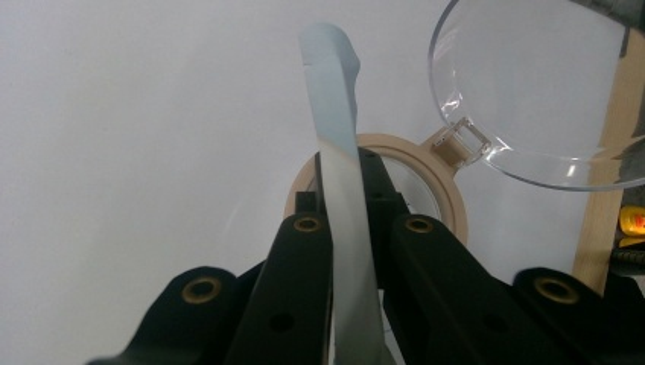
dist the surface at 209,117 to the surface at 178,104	2.4 cm
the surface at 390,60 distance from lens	26.5 cm
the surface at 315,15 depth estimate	26.4 cm
